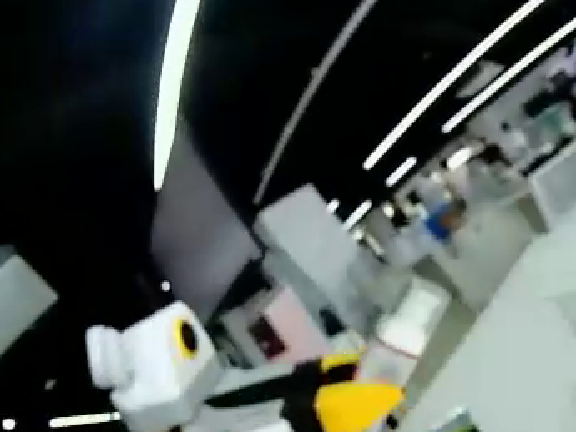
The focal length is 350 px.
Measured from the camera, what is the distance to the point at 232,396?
0.752 ft

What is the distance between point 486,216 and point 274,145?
2692 millimetres

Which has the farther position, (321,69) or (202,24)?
(321,69)

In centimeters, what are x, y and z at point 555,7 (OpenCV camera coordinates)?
(339.1, -338.0, 345.5)

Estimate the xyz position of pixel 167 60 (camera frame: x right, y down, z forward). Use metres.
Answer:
(-0.734, -0.895, 1.823)

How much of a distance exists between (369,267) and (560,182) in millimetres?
2945

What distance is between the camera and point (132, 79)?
2.210 metres

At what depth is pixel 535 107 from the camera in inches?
153.64

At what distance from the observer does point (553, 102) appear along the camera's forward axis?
3.652 metres

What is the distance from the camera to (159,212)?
1021 mm

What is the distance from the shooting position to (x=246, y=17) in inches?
97.59

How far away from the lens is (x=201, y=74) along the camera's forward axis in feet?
9.130

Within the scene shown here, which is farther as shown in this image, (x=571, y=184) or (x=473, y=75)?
(x=473, y=75)

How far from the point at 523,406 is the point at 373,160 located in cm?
558.5

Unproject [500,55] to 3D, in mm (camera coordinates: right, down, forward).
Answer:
(2855, -2586, 4244)

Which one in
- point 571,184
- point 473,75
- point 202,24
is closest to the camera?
point 571,184

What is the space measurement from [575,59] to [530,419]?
16.517 ft

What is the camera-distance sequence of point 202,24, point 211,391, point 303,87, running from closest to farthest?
point 211,391 < point 202,24 < point 303,87

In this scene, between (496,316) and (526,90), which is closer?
(496,316)

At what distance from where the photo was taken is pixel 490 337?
0.637 m

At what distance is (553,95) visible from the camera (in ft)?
11.930

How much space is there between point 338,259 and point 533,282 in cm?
419.9

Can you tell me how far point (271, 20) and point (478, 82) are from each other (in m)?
3.521
